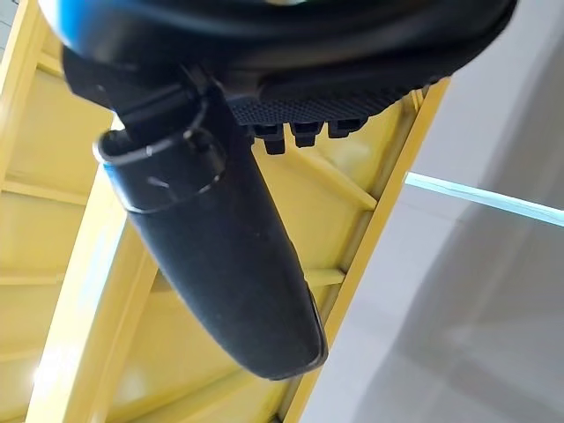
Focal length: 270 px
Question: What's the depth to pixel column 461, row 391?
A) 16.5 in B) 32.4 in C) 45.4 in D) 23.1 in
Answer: D

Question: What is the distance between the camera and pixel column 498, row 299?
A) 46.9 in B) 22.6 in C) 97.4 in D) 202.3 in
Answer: B

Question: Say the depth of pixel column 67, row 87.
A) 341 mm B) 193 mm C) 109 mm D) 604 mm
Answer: A

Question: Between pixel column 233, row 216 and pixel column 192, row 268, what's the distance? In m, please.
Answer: 0.017 m

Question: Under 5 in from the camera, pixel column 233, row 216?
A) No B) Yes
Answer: B

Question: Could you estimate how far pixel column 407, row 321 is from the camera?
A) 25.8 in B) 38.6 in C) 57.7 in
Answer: A

